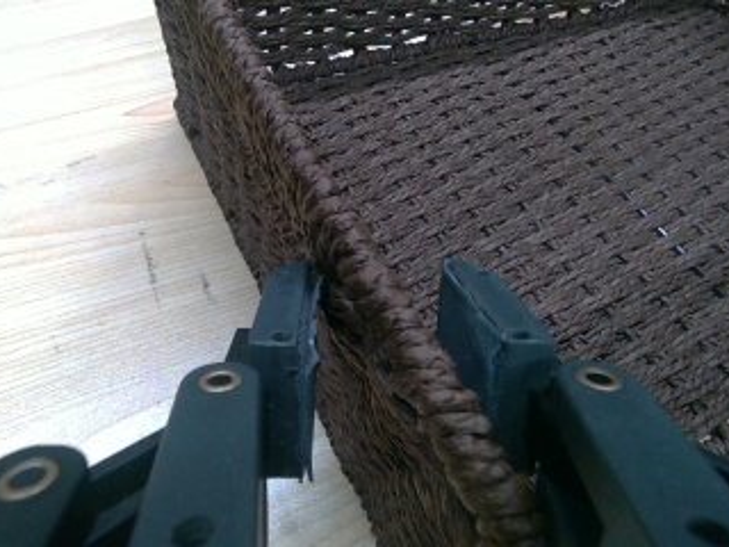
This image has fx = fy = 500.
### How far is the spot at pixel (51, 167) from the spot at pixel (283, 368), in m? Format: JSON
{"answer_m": 0.22}

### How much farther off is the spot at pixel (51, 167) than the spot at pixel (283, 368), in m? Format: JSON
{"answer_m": 0.16}

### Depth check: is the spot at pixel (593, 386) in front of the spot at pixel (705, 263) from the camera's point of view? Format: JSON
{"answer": true}

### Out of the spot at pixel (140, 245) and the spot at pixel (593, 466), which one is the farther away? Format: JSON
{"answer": "spot at pixel (140, 245)"}

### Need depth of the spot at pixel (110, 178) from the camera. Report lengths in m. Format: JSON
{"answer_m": 0.23}

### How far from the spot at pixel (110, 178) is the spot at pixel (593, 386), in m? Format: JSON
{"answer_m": 0.24}

